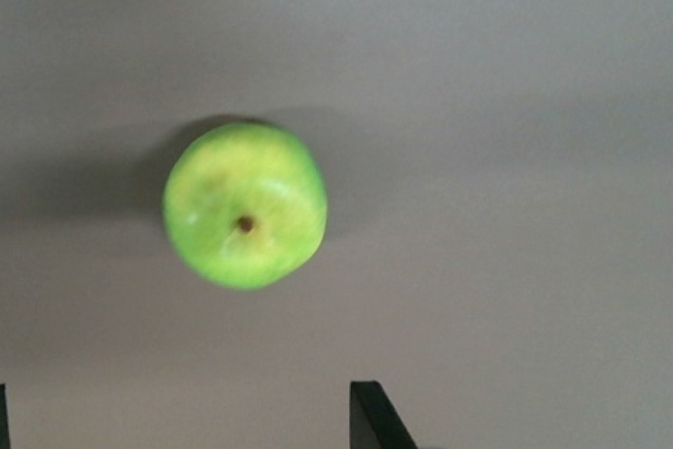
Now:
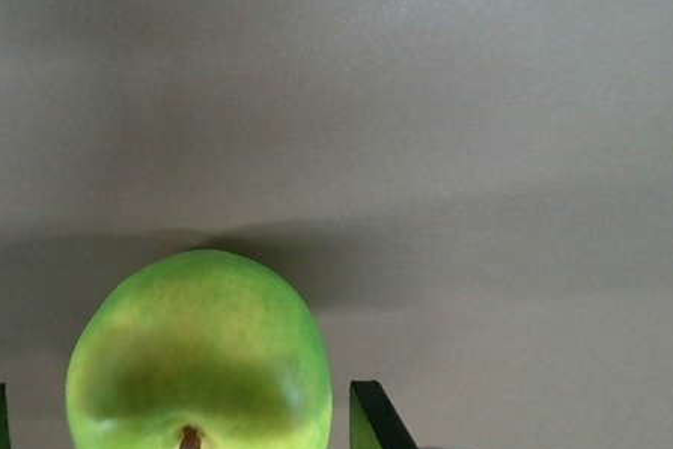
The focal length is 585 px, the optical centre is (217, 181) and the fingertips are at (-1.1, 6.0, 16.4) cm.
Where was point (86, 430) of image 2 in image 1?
[180, 221]
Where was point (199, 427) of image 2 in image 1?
[249, 215]
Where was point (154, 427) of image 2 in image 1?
[223, 214]
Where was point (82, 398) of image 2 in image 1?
[178, 202]
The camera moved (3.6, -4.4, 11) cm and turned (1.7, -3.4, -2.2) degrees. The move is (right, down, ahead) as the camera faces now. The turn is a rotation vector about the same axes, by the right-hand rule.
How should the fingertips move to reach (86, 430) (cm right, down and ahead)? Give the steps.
Same point in image 1: (180, 221)
Lens distortion: small
Without the rotation = (180, 221) rotated by (-1.7, 3.4, 2.2) degrees = (213, 238)
Parallax in y = 238 - 430 = -192 px
Pixels from centre = 238 - 181 = 57 px
Depth = (focal length * move down - pixels from centre * move ahead) / parallax = (585 * (-4.4) - 57 * 11) / (-192) = (-2574 - 627) / (-192) = -3201 / (-192) = 16.7 cm
Right of the camera = (x - centre x) * depth / focal length = (86 - 217) * 16.7 / 585 = -3.7 cm
Down from the camera = (y - centre y) * depth / focal length = (430 - 181) * 16.7 / 585 = 7.1 cm
Offset = (right, down, depth) - fingertips = (-3.7, 7.1, 16.7) - (-1.1, 6.0, 16.4) = (-2.6, 1.1, 0.3) cm
If I closed now, would that point be between the fingertips? maybe
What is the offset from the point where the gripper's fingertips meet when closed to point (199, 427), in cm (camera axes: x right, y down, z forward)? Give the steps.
Same point in image 1: (249, 215)
Lens distortion: small
Without the rotation = (249, 215) rotated by (-1.7, 3.4, 2.2) degrees = (282, 235)
Parallax in y = 235 - 427 = -192 px
Pixels from centre = 235 - 181 = 54 px
Depth = (focal length * move down - pixels from centre * move ahead) / parallax = (585 * (-4.4) - 54 * 11) / (-192) = (-2574 - 594) / (-192) = -3168 / (-192) = 16.5 cm
Right of the camera = (x - centre x) * depth / focal length = (199 - 217) * 16.5 / 585 = -0.5 cm
Down from the camera = (y - centre y) * depth / focal length = (427 - 181) * 16.5 / 585 = 6.9 cm
Offset = (right, down, depth) - fingertips = (-0.5, 6.9, 16.5) - (-1.1, 6.0, 16.4) = (0.6, 0.9, 0.1) cm
If I closed now, would that point be between the fingertips? maybe
